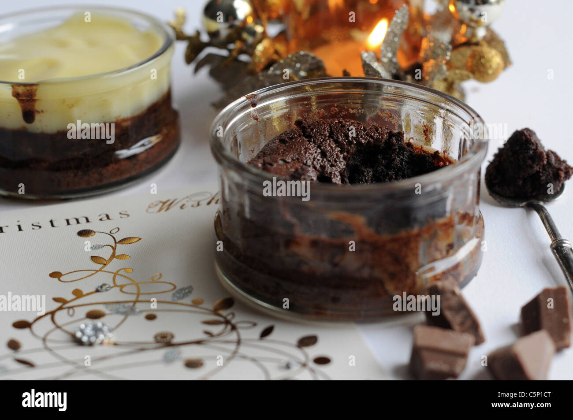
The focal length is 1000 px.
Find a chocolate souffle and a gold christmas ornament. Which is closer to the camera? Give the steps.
Chocolate souffle: at (373, 233), depth: about 30.7 cm
Gold christmas ornament: at (485, 63), depth: about 42.3 cm
Comparison: 30.7 < 42.3
Closer: chocolate souffle
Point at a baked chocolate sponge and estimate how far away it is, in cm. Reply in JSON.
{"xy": [344, 154], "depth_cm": 35.6}
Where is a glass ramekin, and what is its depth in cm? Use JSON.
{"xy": [346, 219], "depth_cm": 30.6}
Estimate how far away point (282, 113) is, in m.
0.37
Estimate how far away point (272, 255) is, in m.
0.32
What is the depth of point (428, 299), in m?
0.32
